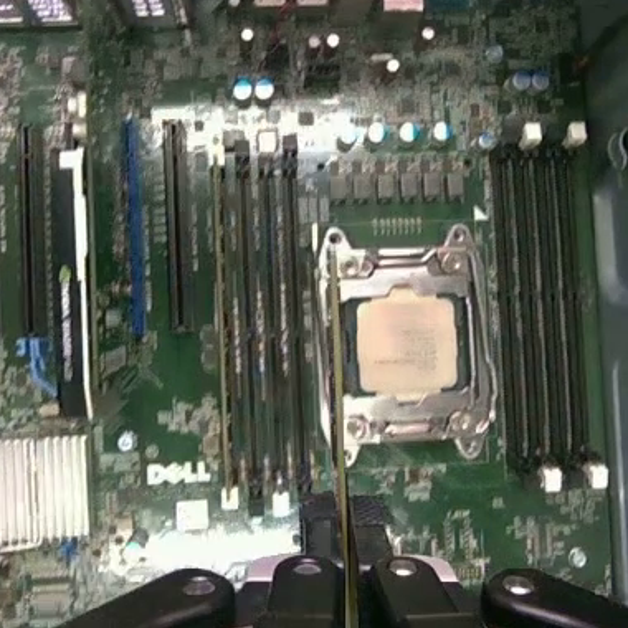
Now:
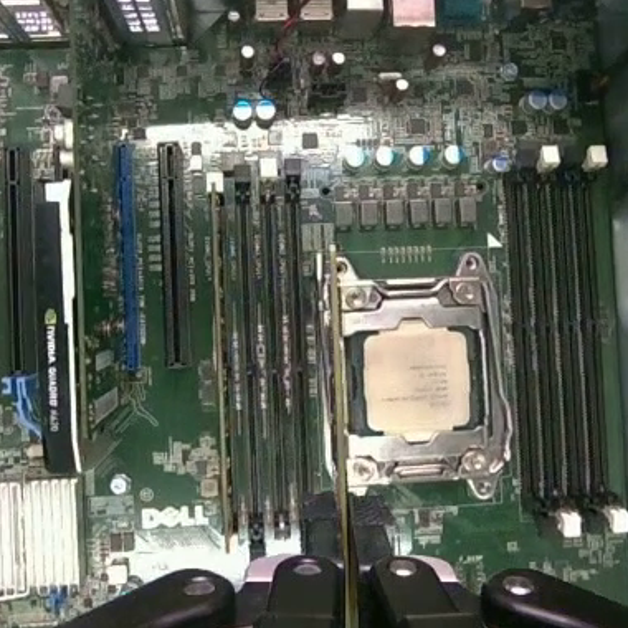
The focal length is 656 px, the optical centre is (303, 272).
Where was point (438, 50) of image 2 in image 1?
[427, 34]
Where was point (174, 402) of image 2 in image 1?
[178, 365]
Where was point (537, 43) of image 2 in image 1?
[522, 28]
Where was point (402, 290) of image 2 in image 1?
[393, 259]
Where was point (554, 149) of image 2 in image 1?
[536, 126]
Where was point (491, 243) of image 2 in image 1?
[477, 216]
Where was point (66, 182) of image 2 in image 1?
[79, 150]
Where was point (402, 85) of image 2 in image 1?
[393, 66]
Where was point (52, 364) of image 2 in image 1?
[66, 317]
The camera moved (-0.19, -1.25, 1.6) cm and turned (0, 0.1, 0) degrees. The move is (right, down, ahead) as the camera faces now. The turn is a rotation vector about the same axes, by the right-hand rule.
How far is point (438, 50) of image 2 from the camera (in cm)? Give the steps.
Match in image 1: (427, 34)
Lens distortion: small
With the camera's turn undone = (427, 34) rotated by (0, -0.1, 0) degrees = (426, 34)
Parallax in y = 34 − 50 = -16 px
Pixels from centre = 34 − 272 = -238 px
Depth = (focal length × move down − pixels from centre × move ahead) / parallax = (656 × (-1.25) − (-238) × 1.6) / (-16) = (-820 − (-380.8)) / (-16) = -439.2 / (-16) = 27.4 cm
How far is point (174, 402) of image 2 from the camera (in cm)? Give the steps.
Match in image 1: (178, 365)
Lens distortion: small
With the camera's turn undone = (178, 365) rotated by (0, -0.1, 0) degrees = (177, 365)
Parallax in y = 365 − 402 = -37 px
Pixels from centre = 365 − 272 = 93 px
Depth = (focal length × move down − pixels from centre × move ahead) / parallax = (656 × (-1.25) − 93 × 1.6) / (-37) = (-820 − 148.8) / (-37) = -968.8 / (-37) = 26.2 cm
